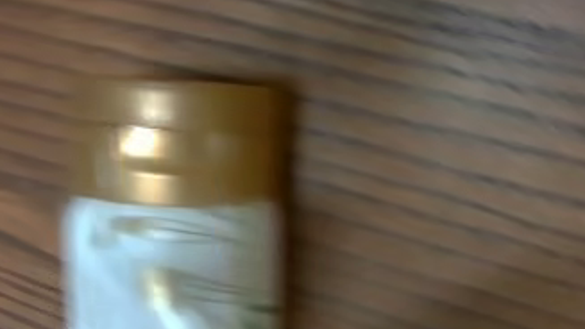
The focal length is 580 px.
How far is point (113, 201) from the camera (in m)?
0.140
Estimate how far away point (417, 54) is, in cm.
15.2
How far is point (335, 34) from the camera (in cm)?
15.3
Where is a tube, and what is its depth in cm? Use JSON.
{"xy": [172, 245], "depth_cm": 13.9}
